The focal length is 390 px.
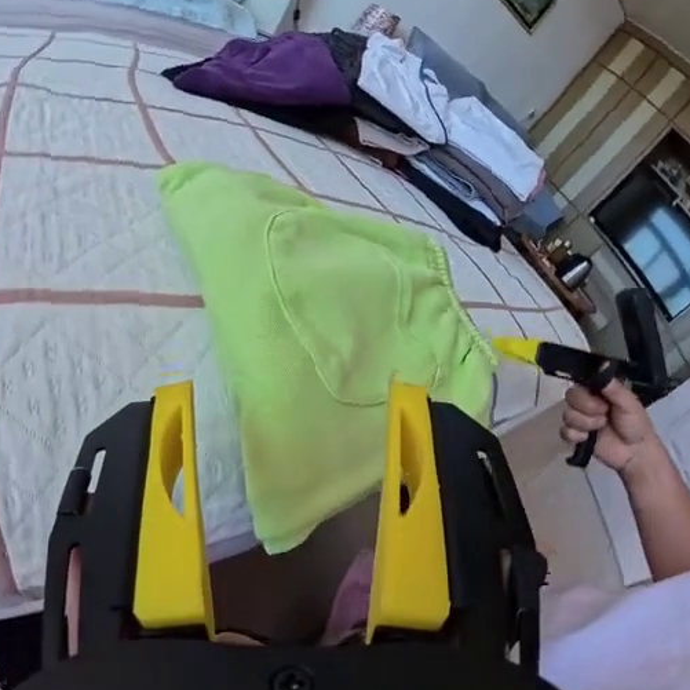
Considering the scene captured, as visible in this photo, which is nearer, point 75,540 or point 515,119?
point 75,540

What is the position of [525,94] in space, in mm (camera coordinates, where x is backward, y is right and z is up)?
(-3317, 1903, 2535)

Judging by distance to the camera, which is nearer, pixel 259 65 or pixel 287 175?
pixel 287 175

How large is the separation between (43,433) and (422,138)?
93.9 cm

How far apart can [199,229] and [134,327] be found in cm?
10.3

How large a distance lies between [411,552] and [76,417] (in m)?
0.203

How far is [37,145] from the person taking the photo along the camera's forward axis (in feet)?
0.967

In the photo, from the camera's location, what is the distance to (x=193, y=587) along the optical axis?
0.058 m

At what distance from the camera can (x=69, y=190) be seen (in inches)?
10.90

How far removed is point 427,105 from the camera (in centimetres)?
81.6

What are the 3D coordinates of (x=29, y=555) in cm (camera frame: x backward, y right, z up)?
(-14.7, -17.4, -11.6)

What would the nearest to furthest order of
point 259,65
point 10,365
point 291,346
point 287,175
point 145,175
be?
point 10,365, point 291,346, point 145,175, point 287,175, point 259,65

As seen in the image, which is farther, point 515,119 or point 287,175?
point 515,119

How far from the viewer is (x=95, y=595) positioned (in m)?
0.051

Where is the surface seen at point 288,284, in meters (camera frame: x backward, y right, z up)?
(-0.275, -0.040, 0.044)

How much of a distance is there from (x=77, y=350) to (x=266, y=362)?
12.2 centimetres

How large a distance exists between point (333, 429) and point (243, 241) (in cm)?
15.4

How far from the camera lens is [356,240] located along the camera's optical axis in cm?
35.4

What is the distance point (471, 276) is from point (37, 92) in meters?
0.768

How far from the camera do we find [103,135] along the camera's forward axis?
0.366 meters

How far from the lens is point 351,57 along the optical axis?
78.3cm

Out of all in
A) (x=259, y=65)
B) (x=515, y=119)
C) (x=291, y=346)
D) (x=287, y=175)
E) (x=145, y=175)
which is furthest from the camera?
(x=515, y=119)

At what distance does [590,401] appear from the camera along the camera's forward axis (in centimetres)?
35.3
